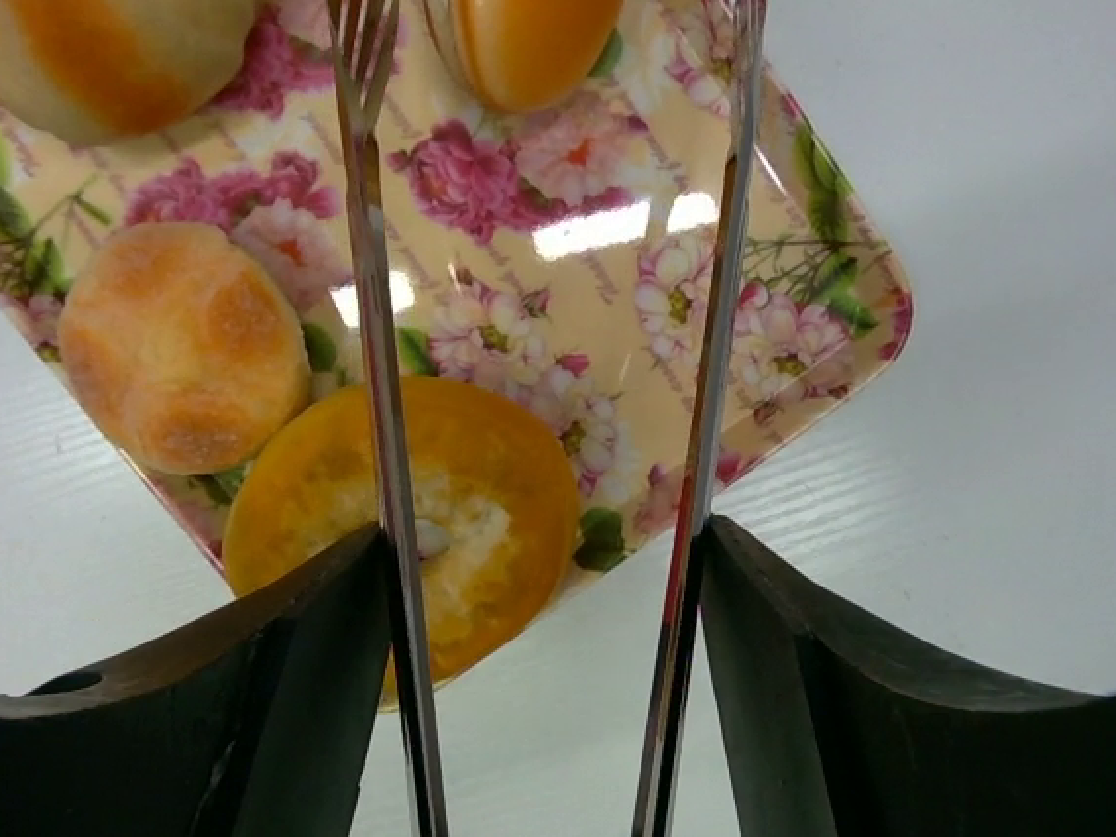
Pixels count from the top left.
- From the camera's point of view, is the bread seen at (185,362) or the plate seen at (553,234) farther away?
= plate
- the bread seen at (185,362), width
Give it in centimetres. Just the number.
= 6.2
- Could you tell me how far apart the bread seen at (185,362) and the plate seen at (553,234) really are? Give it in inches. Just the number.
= 4.1
